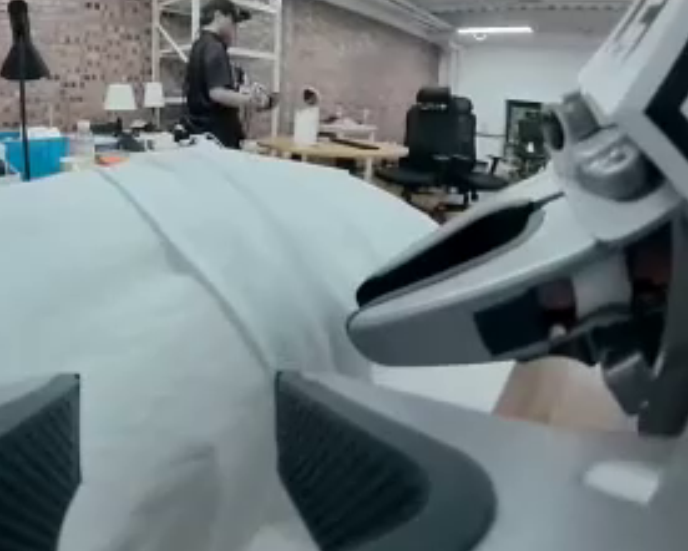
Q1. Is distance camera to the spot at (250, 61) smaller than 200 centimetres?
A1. nope

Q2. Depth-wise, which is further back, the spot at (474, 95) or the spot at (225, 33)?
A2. the spot at (474, 95)

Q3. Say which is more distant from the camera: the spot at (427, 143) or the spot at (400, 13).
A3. the spot at (400, 13)

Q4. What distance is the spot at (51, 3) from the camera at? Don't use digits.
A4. one hundred seventy centimetres

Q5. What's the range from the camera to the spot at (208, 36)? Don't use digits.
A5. one hundred sixty-eight centimetres

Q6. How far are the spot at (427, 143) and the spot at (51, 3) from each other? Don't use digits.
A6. three hundred forty-four centimetres

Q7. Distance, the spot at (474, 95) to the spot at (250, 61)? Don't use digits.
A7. four hundred twenty-four centimetres

